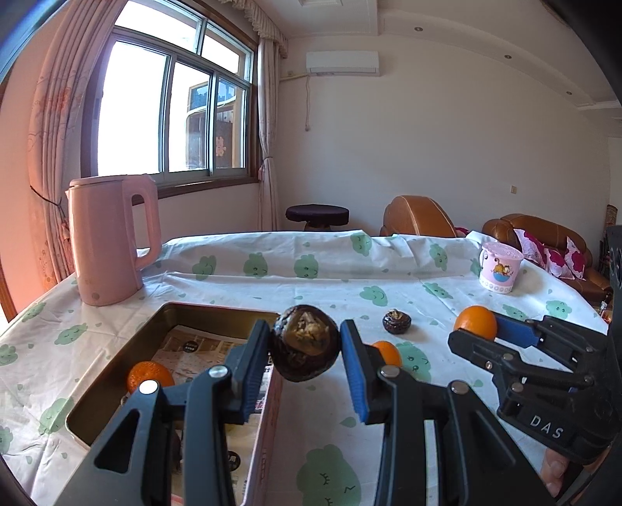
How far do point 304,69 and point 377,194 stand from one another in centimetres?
168.9

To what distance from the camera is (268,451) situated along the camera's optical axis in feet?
0.417

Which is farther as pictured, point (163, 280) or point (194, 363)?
point (163, 280)

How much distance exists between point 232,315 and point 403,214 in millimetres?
1497

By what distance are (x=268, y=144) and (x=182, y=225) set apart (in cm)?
126.8

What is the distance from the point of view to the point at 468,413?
0.161ft

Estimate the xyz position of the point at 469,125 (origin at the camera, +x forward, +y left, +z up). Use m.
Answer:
(1.795, -1.807, 1.540)

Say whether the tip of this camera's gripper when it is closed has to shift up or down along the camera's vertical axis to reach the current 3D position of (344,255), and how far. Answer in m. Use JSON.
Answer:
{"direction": "up", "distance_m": 0.055}

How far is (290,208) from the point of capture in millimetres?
2223

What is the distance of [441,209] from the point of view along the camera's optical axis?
1.325 m

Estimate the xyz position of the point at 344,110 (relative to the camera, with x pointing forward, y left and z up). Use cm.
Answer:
(212.9, -42.8, 166.7)

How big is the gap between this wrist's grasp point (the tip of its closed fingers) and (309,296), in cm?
23.1

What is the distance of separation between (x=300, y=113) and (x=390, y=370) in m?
2.761

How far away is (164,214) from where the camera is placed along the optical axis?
121.4cm

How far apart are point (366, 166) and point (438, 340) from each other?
2.399 meters

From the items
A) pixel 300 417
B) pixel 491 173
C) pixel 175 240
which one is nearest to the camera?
pixel 300 417

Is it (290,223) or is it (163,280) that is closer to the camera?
(163,280)

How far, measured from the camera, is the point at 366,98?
2017mm

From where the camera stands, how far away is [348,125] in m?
2.183

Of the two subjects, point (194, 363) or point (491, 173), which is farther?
point (491, 173)

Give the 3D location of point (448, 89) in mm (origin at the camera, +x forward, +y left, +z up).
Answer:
(1699, -1579, 1945)

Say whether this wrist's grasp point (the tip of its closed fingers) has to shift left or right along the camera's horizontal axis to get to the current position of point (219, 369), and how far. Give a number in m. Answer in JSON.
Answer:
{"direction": "left", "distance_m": 0.030}

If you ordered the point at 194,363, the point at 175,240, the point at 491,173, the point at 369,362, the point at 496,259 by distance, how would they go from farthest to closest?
the point at 491,173 → the point at 175,240 → the point at 496,259 → the point at 194,363 → the point at 369,362

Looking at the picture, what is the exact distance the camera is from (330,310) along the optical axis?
1.082 ft

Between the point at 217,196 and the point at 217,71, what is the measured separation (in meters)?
1.107

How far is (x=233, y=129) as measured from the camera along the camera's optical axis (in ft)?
6.328

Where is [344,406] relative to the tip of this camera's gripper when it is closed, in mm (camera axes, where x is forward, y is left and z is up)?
(51, -35, -89)
